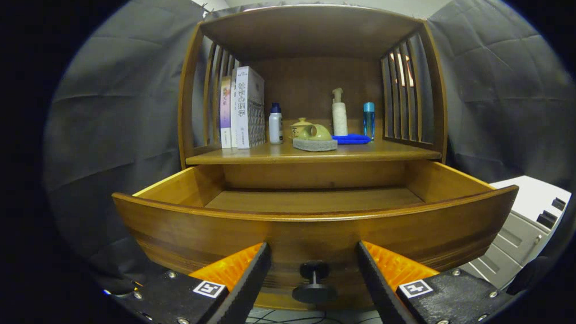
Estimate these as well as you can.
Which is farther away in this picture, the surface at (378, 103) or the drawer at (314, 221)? The surface at (378, 103)
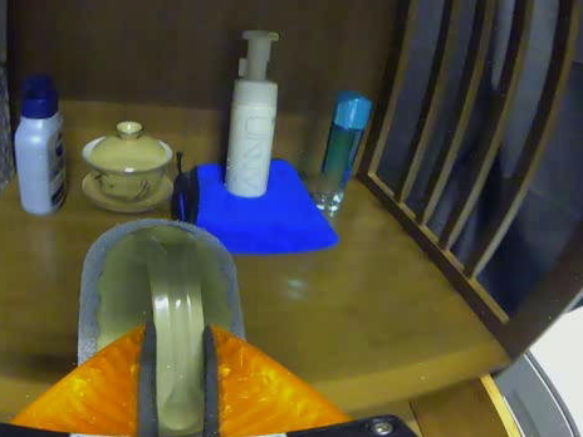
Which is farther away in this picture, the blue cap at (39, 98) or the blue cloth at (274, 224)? The blue cloth
